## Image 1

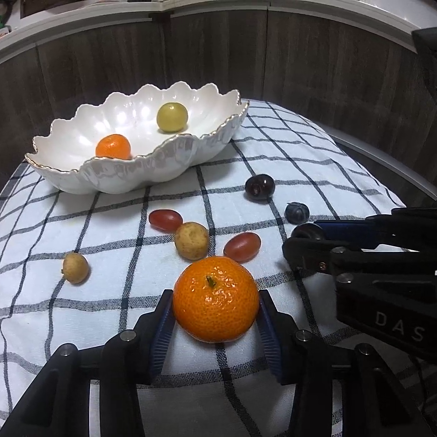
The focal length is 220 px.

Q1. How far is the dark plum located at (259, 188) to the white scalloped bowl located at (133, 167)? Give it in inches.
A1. approx 4.2 in

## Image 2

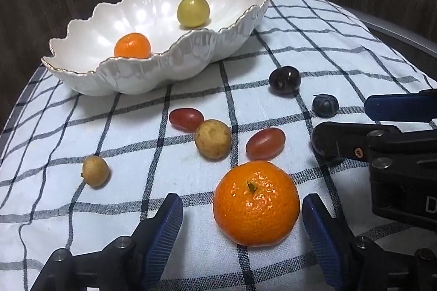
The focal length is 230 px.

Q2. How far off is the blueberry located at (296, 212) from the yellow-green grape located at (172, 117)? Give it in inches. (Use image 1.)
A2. 8.5 in

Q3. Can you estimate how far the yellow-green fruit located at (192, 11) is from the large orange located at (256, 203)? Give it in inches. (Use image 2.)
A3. About 10.7 in, straight-line.

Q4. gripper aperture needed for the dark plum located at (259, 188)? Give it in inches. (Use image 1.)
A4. Around 1.1 in across.

